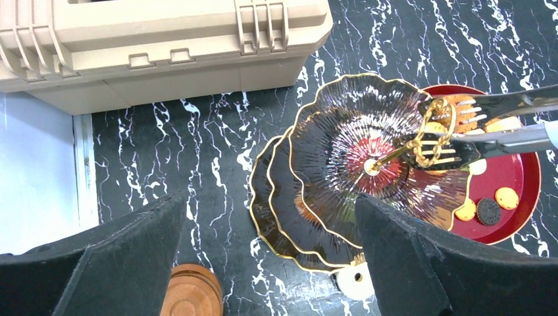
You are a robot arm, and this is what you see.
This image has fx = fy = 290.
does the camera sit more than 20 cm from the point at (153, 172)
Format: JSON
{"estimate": true}

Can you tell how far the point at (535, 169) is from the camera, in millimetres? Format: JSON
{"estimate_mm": 524}

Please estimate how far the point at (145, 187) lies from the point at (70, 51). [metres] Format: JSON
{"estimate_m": 0.239}

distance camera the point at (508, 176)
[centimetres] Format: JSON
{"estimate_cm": 53.8}

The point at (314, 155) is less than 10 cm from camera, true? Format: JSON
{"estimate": false}

